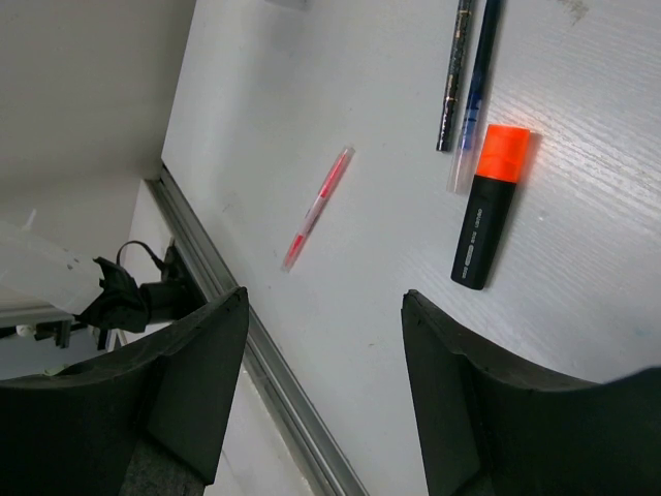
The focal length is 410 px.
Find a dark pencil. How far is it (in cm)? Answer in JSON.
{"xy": [444, 144], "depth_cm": 28.6}
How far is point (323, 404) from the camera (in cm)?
39.5
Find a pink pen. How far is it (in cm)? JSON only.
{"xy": [345, 157], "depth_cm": 36.7}
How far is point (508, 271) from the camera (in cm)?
25.8
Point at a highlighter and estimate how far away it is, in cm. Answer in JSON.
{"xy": [506, 144], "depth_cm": 24.4}
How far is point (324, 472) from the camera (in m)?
0.399
